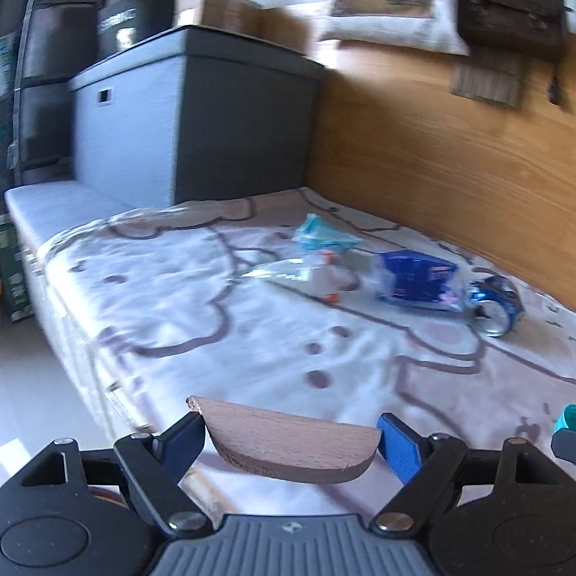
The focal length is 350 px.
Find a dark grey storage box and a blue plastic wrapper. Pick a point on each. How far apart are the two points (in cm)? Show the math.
Dark grey storage box: pixel (196, 113), depth ≈ 48.8 cm
Blue plastic wrapper: pixel (314, 234), depth ≈ 46.1 cm
Offset in the image plane ≈ 30.3 cm
Depth offset = 48.8 - 46.1 = 2.7 cm
Straight-line distance = sqrt(offset in the image plane^2 + depth offset^2) = sqrt(30.3^2 + 2.7^2) = 30.4 cm
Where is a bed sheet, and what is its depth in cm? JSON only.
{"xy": [151, 285], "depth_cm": 37.3}
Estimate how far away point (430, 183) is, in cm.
60.6
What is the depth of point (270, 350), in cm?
31.1
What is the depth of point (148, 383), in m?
0.258
